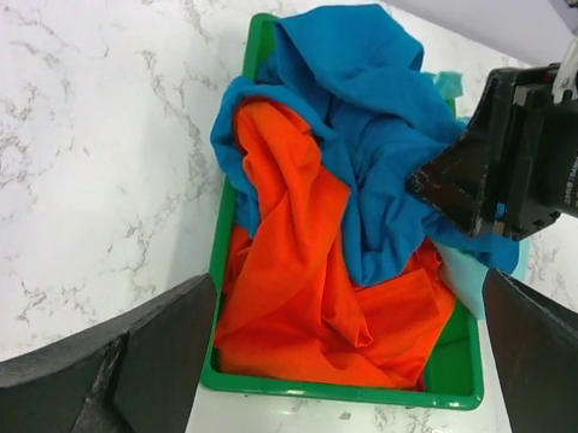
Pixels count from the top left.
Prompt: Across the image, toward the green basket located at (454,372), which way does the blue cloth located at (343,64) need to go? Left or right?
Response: right

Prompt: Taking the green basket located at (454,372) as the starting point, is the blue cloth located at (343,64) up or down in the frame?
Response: up

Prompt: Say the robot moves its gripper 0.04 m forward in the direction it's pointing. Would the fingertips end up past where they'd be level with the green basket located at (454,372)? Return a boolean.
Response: False

